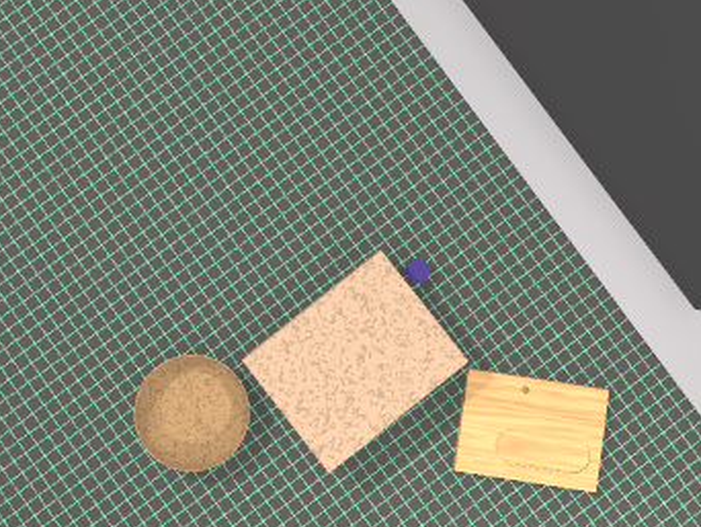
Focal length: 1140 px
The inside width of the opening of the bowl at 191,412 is 11.1 centimeters.
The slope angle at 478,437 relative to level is 0°.
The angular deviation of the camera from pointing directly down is 1°.
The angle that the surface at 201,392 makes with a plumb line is 90°.
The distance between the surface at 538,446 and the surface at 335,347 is 24.0 centimeters.
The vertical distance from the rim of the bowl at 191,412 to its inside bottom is 3.7 centimeters.
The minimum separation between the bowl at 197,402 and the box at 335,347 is 1.7 centimeters.
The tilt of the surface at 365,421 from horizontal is 0°.
